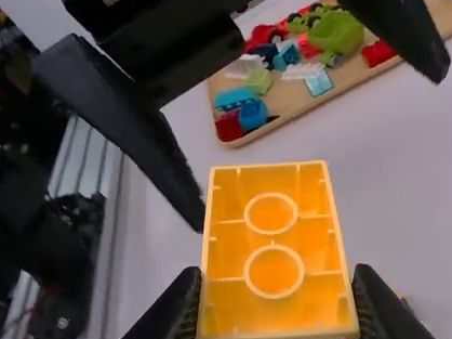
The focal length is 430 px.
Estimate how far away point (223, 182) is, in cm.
11.3
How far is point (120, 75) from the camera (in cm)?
16.5
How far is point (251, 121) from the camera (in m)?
0.56
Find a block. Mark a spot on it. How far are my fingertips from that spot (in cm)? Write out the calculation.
Where the fingertips would meet: pixel (280, 290), depth ≈ 9.5 cm
Block: pixel (287, 271), depth ≈ 9.5 cm
Forward = object depth - fingertip depth = 9.5 - 9.5 = 0.0 cm
Right of the fingertips ≈ 0.2 cm
Down from the fingertips ≈ -0.4 cm
Straight-line distance = √(forward² + right² + down²) = √(0.0² + 0.2² + (-0.4)²) = 0.4 cm
